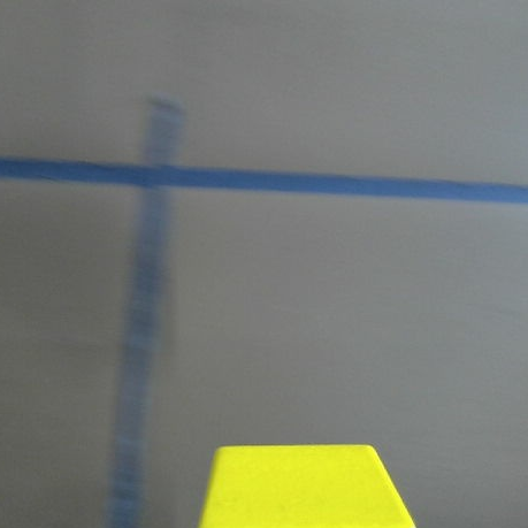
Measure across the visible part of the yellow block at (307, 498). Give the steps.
Actual span ≈ 4.9 cm
Edges: (206, 498), (400, 498)
Span in the image = 400 − 206 = 194 px
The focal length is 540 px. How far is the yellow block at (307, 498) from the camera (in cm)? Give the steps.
Distance from the camera = focal length × actual span / span in the image = 540 × 4.9 / 194 = 13.6 cm
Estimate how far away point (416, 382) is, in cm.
29.4
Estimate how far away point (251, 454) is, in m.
0.15
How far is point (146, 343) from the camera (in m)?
0.27
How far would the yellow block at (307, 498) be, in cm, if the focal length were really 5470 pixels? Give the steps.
Distance from the camera = focal length × actual span / span in the image = 5470 × 4.9 / 194 = 138.2 cm
